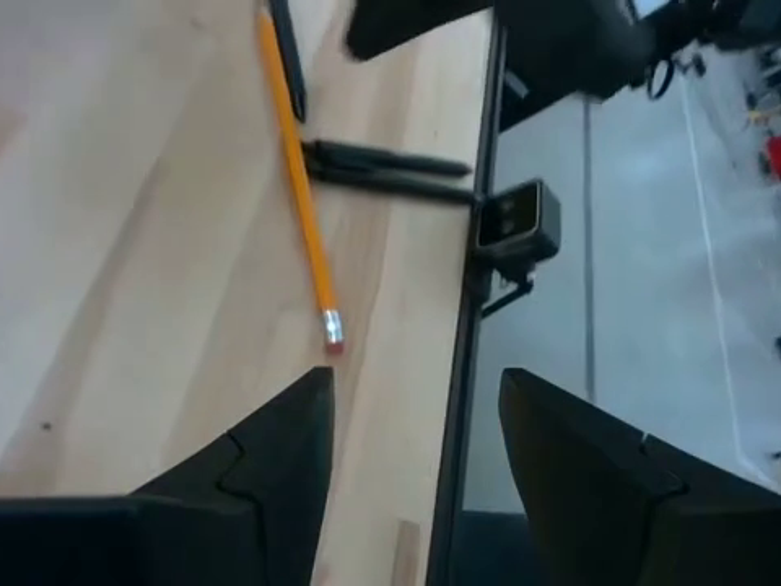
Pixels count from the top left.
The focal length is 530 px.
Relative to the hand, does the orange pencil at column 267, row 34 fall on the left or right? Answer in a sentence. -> Pretty sure it's left.
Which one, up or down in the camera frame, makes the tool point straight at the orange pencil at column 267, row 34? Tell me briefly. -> Up, in the camera frame.
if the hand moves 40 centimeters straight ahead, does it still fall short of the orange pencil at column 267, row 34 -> No
